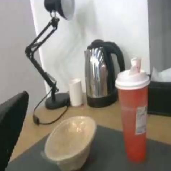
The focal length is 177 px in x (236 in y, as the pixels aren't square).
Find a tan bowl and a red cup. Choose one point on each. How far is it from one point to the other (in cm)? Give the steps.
Tan bowl: at (70, 141), depth ≈ 59.4 cm
Red cup: at (133, 119), depth ≈ 45.9 cm
Gap in the image plane ≈ 18.8 cm
Depth gap = 59.4 − 45.9 = 13.5 cm
Straight-line distance = √(gap in the image plane² + depth gap²) = √(18.8² + 13.5²) = 23.1 cm
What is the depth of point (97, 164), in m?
0.525
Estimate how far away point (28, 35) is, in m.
1.286
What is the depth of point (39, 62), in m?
1.357
